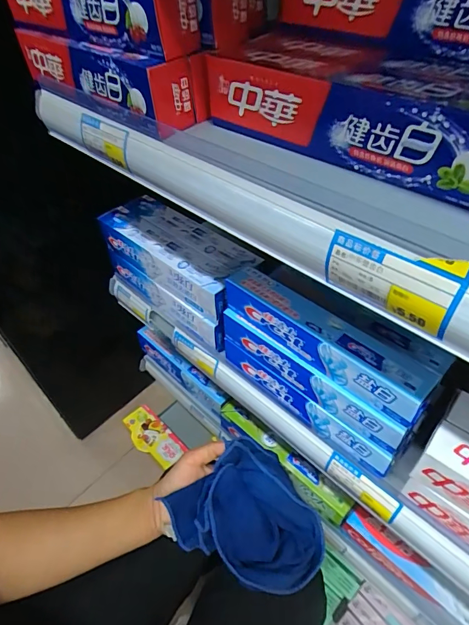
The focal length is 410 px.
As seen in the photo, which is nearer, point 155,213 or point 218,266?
point 218,266

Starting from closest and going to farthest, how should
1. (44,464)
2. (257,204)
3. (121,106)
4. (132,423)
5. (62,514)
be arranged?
(257,204) < (121,106) < (62,514) < (132,423) < (44,464)

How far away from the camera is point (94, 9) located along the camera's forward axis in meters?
0.29

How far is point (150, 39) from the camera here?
27.1 centimetres

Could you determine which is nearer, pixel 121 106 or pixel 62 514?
pixel 121 106

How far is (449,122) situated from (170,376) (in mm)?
586

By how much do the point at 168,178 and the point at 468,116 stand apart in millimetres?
200

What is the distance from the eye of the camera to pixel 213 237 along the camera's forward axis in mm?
478

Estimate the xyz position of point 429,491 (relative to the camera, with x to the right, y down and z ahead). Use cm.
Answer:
(15.3, 14.1, 31.9)

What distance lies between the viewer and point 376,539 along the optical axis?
478 mm

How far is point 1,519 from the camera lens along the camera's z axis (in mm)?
411

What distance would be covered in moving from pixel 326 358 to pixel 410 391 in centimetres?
7.0

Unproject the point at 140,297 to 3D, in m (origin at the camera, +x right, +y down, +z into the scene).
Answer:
(-0.128, -0.020, 0.552)

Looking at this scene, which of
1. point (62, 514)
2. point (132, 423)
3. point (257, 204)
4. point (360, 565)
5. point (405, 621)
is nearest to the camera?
point (257, 204)

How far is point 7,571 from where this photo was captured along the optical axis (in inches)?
15.33

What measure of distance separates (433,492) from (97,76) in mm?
418

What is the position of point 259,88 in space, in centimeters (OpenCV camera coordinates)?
(1.6, -14.8, 26.8)

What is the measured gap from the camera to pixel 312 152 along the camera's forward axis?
0.886 feet

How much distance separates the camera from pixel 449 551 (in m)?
0.34

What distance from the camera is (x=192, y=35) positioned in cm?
28.4

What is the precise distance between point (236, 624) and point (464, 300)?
47.4 centimetres

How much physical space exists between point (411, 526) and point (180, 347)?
311 mm

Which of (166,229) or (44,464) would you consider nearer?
(166,229)
